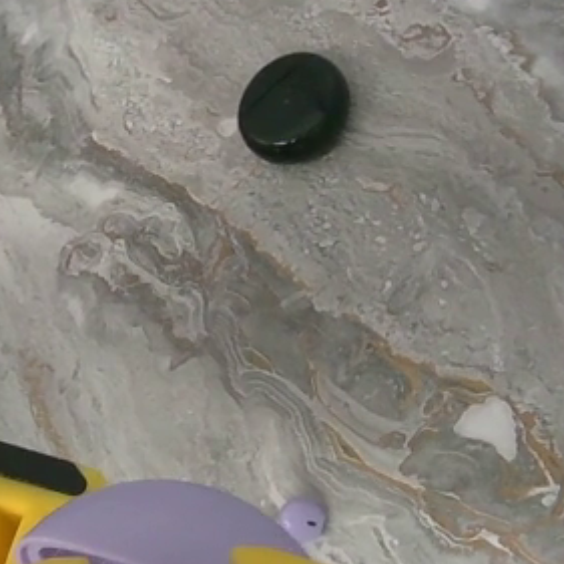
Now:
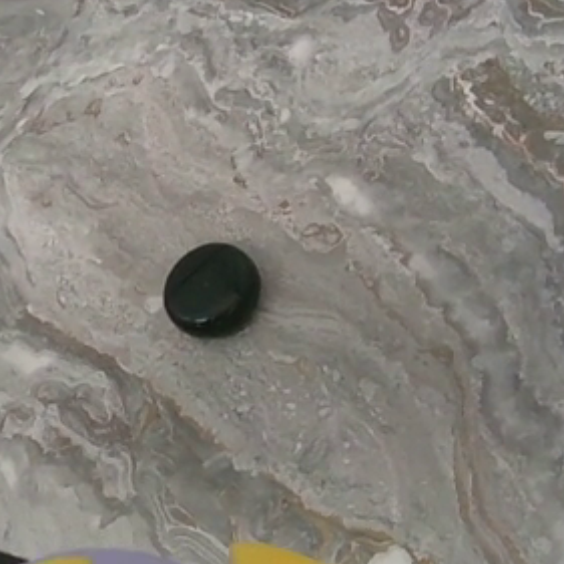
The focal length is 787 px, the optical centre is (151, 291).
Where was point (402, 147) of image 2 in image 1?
out of view
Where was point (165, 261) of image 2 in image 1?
[241, 77]
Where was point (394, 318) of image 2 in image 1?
[509, 135]
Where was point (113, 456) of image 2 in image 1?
[183, 295]
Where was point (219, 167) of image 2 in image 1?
out of view
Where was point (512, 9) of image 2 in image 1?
out of view
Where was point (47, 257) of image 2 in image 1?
[112, 78]
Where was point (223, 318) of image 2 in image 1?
[306, 140]
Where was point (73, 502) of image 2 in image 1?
[142, 342]
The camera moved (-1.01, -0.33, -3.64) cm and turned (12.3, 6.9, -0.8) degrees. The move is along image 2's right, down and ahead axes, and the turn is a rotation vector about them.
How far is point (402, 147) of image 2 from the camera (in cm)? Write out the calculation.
Match in image 1: out of view, so can't triangulate
Depth by eye ≈ 38.6 cm
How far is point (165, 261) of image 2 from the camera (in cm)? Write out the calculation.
Match in image 1: (241, 77)
Lens distortion: small
With the camera's turn undone = (241, 77) rotated by (-12.3, -6.9, 0.8) degrees = (146, 253)
Disparity in x = 146 − 165 = -19 px
Pixels from centre = 146 − 151 = -5 px
Depth = (focal length × move right − pixels from centre × move ahead) / disparity = (787 × (-1.01) − (-5) × (-3.64)) / (-19) = (-794.87 − 18.2) / (-19) = -813.07 / (-19) = 42.8 cm
